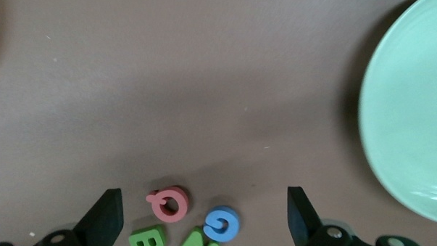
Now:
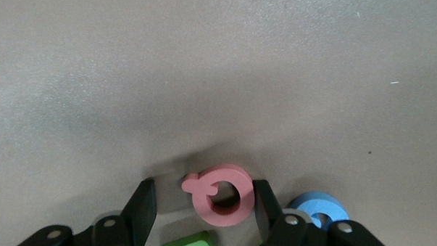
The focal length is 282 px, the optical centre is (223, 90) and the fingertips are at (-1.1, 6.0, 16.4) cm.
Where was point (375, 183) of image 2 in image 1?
[256, 204]
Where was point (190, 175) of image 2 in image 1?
[151, 192]
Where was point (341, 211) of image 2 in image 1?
[234, 219]
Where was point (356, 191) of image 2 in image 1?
[245, 208]
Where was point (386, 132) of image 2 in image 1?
[261, 175]
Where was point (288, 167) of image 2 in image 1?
[208, 188]
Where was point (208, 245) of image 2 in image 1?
[158, 232]
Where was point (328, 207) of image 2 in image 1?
[228, 217]
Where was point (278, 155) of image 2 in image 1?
[203, 180]
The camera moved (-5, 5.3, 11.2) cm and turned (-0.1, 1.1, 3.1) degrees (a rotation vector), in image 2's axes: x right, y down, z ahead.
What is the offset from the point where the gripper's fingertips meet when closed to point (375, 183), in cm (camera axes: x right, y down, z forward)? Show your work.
Match in image 1: (256, 204)
Lens distortion: small
With the camera's turn undone = (256, 204) rotated by (0.1, -1.1, -3.1) degrees = (257, 201)
Parallax in x = 257 - 375 = -118 px
Pixels from centre = 257 - 223 = 34 px
Depth = (focal length · move right - pixels from centre · move ahead) / parallax = (282 · (-5) - 34 · 11.2) / (-118) = (-1410 - 380.8) / (-118) = -1790.8 / (-118) = 15.2 cm
Right of the camera = (x - centre x) · depth / focal length = (375 - 223) · 15.2 / 282 = 8.2 cm
Down from the camera = (y - centre y) · depth / focal length = (183 - 90) · 15.2 / 282 = 5.0 cm
Offset = (right, down, depth) - fingertips = (8.2, 5.0, 15.2) - (-1.1, 6.0, 16.4) = (9.3, -1.0, -1.2) cm
Between the fingers? no
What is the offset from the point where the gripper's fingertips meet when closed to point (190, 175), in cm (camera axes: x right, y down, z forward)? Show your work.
Match in image 1: (151, 192)
Lens distortion: small
With the camera's turn undone = (151, 192) rotated by (0.1, -1.1, -3.1) degrees = (151, 196)
Parallax in x = 151 - 190 = -39 px
Pixels from centre = 151 - 223 = -72 px
Depth = (focal length · move right - pixels from centre · move ahead) / parallax = (282 · (-5) - (-72) · 11.2) / (-39) = (-1410 - (-806.4)) / (-39) = -603.6 / (-39) = 15.5 cm
Right of the camera = (x - centre x) · depth / focal length = (190 - 223) · 15.5 / 282 = -1.8 cm
Down from the camera = (y - centre y) · depth / focal length = (175 - 90) · 15.5 / 282 = 4.7 cm
Offset = (right, down, depth) - fingertips = (-1.8, 4.7, 15.5) - (-1.1, 6.0, 16.4) = (-0.7, -1.3, -0.9) cm
Between the fingers? maybe
